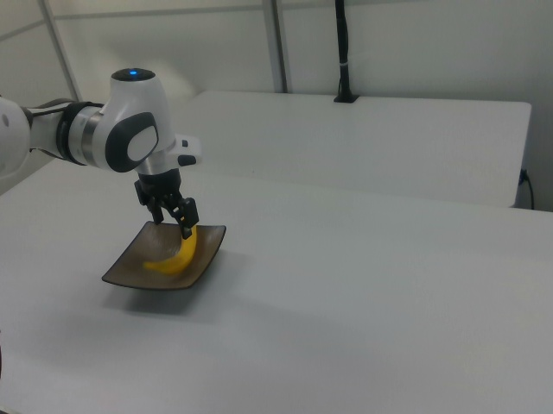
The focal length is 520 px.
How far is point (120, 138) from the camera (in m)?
0.80
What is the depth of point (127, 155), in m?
0.82
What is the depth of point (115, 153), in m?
0.81
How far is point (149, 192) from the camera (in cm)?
98.0
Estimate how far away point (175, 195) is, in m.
1.00
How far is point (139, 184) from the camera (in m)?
1.04
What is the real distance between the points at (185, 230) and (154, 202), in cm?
8.3
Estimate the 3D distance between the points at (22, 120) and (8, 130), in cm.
3.1
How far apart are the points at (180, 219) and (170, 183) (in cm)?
8.5
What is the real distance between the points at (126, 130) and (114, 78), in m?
0.10
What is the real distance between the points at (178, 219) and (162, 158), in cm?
14.8
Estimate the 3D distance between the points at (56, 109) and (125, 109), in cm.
11.4
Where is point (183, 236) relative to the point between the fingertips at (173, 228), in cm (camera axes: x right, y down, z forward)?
2.7, 1.4, -3.2
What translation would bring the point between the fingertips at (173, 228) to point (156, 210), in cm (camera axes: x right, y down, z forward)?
-3.3, -3.9, -0.5
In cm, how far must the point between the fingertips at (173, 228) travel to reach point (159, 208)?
5.2
